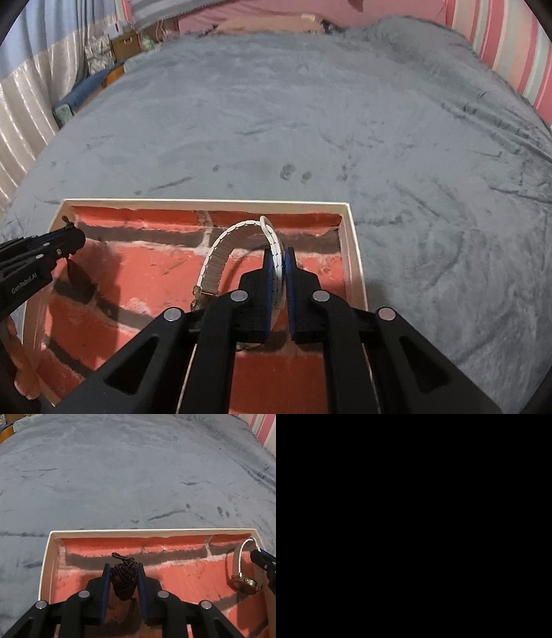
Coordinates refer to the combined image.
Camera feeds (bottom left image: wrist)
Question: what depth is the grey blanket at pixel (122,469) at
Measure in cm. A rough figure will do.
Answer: 28 centimetres

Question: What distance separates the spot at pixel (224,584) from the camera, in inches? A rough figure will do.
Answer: 7 inches

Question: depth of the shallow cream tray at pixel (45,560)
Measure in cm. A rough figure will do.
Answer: 11 centimetres

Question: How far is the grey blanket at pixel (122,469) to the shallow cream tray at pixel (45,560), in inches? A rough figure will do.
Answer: 9 inches

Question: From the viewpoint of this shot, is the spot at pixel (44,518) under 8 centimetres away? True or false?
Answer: false

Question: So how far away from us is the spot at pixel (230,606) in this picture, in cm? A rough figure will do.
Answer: 15 centimetres

